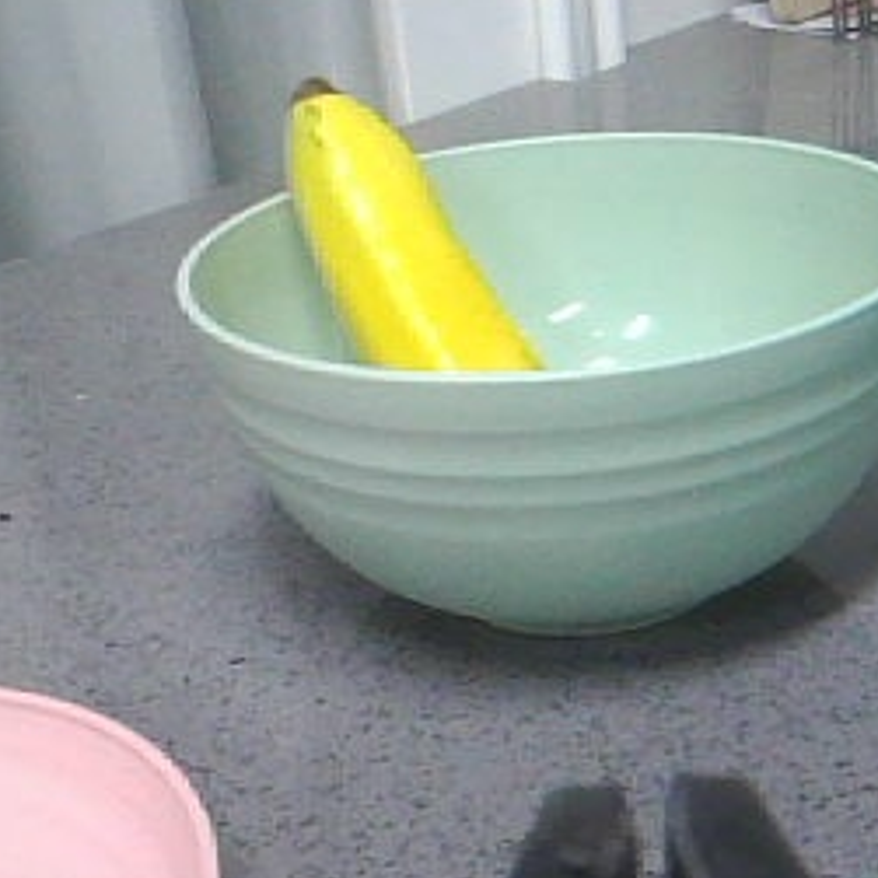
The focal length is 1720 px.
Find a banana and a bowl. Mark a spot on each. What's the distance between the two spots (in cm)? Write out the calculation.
Banana: pixel (414, 302), depth ≈ 46.0 cm
Bowl: pixel (718, 288), depth ≈ 53.0 cm
Difference in the image plane ≈ 8.5 cm
Depth difference = 53.0 − 46.0 = 7.0 cm
Total distance = √(difference in the image plane² + depth difference²) = √(8.5² + 7.0²) = 11.0 cm
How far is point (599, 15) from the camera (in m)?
1.028
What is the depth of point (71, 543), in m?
0.510
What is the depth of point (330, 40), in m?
0.908
